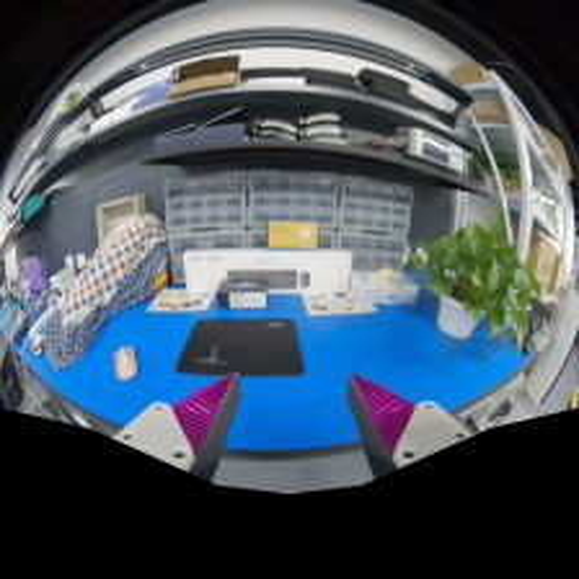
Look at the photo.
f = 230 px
The spot at pixel (x=153, y=221) and the blue table at pixel (x=389, y=350): distance?

0.856 metres

Tell me the distance between the spot at pixel (x=277, y=125) and the spot at pixel (x=373, y=298).

0.614 metres

Straight-line distance, the spot at pixel (x=135, y=396) to the spot at pixel (x=427, y=435)?

0.454 metres

Compute the depth of the spot at pixel (x=373, y=298) in camera coordinates.

0.687 metres

What's the additional depth of the spot at pixel (x=135, y=396) compared with the spot at pixel (x=427, y=435)?

0.250 metres

